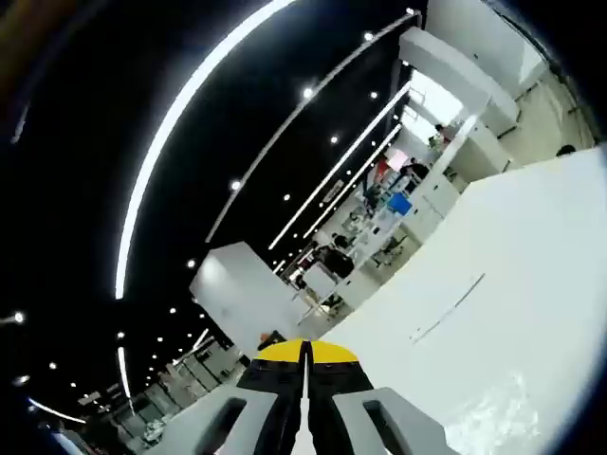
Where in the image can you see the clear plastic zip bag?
(493,417)

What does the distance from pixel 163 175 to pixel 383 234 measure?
9.282 ft

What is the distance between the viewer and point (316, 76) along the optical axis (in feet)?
7.46

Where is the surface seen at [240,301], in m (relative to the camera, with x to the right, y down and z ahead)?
(-0.985, 0.928, 2.896)

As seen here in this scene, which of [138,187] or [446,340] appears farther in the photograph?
[138,187]

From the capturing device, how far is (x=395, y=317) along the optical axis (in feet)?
2.09

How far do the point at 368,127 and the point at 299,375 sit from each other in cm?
554.8

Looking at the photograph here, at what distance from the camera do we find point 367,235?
257.0cm

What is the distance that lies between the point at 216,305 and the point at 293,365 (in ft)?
11.26

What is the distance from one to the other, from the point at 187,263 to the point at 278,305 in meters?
1.75

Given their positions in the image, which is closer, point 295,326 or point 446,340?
point 446,340

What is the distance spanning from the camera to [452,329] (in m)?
0.34

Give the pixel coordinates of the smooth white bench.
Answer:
[512,283]

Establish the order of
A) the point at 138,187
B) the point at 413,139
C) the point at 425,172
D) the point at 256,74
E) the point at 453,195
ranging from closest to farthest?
the point at 138,187, the point at 256,74, the point at 453,195, the point at 425,172, the point at 413,139

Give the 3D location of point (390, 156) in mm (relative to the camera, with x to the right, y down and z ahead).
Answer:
(2380, -2357, 4834)

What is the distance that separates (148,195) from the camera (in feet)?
5.83

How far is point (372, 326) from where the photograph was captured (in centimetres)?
72.9

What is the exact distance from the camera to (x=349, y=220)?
425.3cm

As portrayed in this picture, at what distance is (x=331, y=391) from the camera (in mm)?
62
